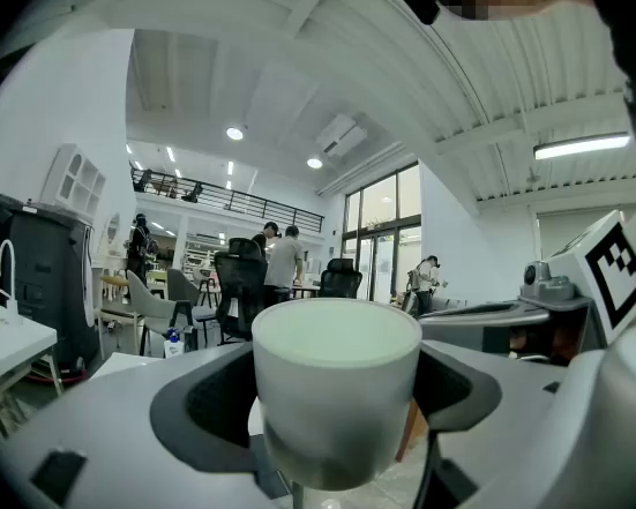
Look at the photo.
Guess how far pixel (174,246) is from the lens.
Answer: Pixel (174,246) sits about 4.94 meters away.
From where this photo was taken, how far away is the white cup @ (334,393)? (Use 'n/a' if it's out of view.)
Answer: It's about 0.07 meters away.
